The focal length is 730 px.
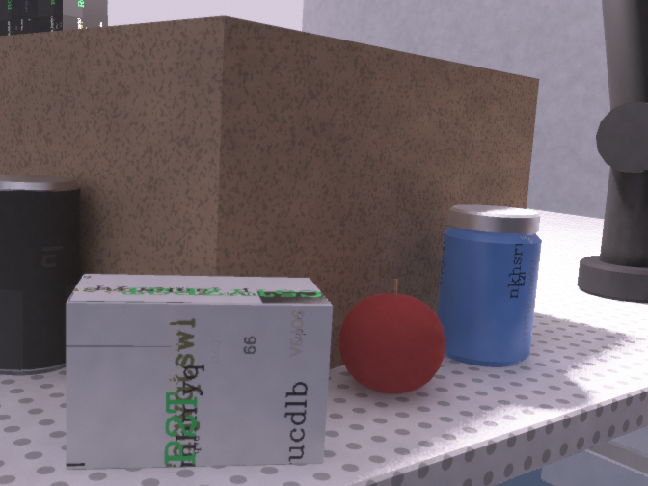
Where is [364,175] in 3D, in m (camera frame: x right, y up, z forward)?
(0.028, 0.046, 0.504)

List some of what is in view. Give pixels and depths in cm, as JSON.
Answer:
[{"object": "jar", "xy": [489, 283], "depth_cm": 51.8}, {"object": "box", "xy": [196, 371], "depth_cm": 34.1}, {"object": "can", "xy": [23, 270], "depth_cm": 44.1}]

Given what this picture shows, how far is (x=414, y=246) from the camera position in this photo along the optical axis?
566mm

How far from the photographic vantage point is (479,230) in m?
0.518

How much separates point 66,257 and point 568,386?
34.3 cm

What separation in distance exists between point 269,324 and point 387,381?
126mm

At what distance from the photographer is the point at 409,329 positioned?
0.439 m

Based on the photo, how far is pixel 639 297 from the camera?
0.779 metres

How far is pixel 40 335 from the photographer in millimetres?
452

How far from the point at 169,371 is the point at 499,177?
0.411 meters

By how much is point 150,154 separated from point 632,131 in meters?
0.541

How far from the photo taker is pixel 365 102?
0.493 metres

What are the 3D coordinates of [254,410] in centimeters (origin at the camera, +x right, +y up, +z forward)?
(-3.4, -8.0, 35.0)

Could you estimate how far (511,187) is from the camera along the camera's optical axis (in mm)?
681

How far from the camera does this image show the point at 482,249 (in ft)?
1.694
